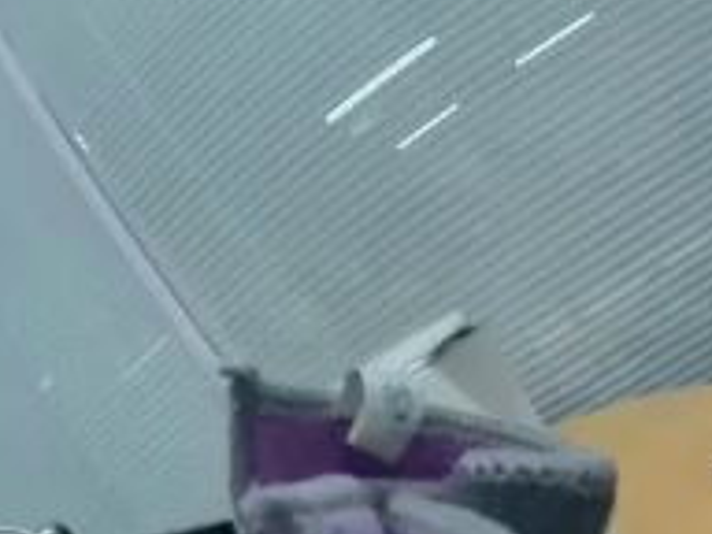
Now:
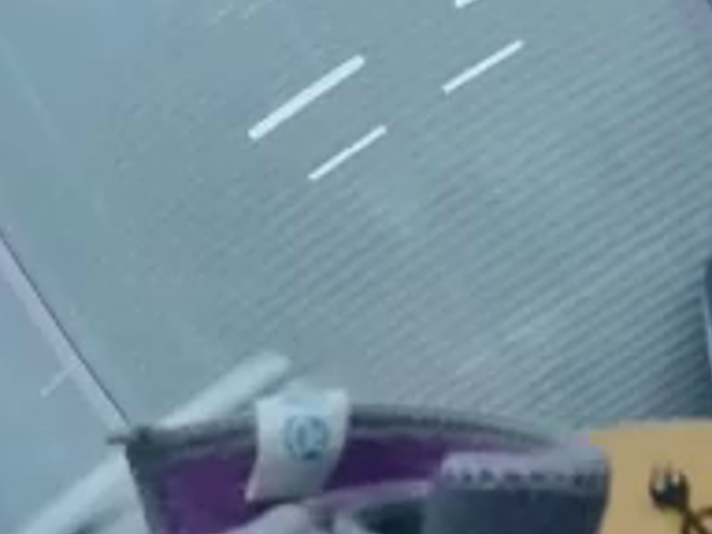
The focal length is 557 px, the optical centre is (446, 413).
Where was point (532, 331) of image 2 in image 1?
[600, 298]
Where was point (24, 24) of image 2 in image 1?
[117, 24]
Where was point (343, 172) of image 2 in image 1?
[420, 148]
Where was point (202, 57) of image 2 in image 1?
[290, 48]
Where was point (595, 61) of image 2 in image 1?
[658, 43]
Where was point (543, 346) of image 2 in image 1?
[610, 312]
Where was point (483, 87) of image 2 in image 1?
[554, 70]
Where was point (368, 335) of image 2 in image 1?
[450, 302]
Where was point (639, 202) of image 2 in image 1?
[701, 176]
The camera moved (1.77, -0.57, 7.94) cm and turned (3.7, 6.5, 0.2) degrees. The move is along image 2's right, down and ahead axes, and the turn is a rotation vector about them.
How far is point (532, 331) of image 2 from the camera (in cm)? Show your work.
In image 1: (600, 298)
Lens distortion: small
Without the rotation = (600, 298) rotated by (-3.7, -6.5, -0.2) degrees = (532, 337)
Parallax in y = 337 - 331 = 6 px, too small to triangulate
Depth ≈ 78.8 cm
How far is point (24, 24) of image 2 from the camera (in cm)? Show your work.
In image 1: (117, 24)
Lens distortion: too large to triangulate
Depth ≈ 63.2 cm
